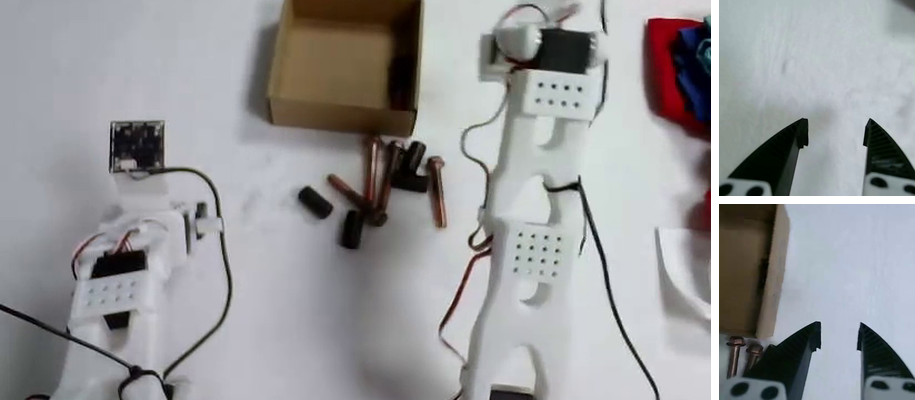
- the cardboard box at column 773, row 273 observed depth: 20.7 cm
- the spot at column 854, row 276 observed depth: 24.2 cm
- the spot at column 838, row 262 observed depth: 24.5 cm
- the spot at column 879, row 251 observed depth: 24.4 cm
- the spot at column 751, row 315 observed depth: 23.8 cm
- the spot at column 912, row 247 observed depth: 24.3 cm
- measured distance the cardboard box at column 773, row 273 to the spot at column 912, row 247: 18.6 cm
- the spot at column 880, row 280 depth from viewpoint: 24.0 cm
